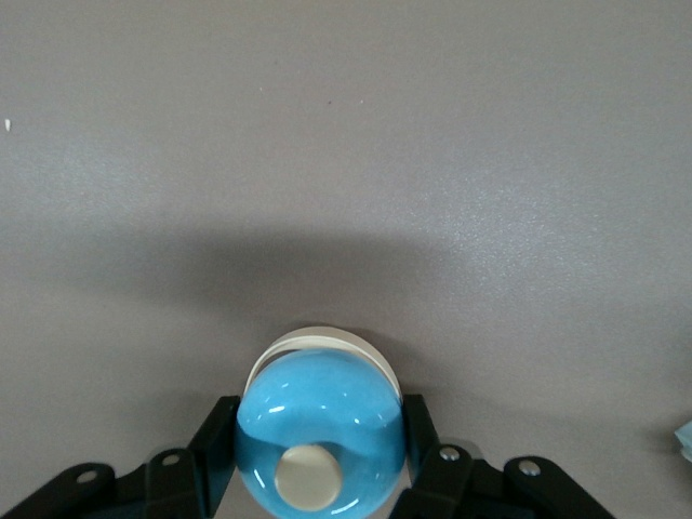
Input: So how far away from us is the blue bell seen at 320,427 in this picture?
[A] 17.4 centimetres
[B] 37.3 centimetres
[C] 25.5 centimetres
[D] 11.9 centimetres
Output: D
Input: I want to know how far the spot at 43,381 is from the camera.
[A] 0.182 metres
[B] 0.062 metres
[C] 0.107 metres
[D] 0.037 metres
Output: A
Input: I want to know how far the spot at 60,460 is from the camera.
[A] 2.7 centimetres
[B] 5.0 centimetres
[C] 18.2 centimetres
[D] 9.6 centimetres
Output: C
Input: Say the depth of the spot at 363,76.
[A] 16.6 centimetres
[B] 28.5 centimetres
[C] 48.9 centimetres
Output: A
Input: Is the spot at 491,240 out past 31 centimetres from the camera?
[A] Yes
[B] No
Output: B
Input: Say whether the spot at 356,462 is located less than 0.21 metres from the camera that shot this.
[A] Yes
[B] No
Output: A
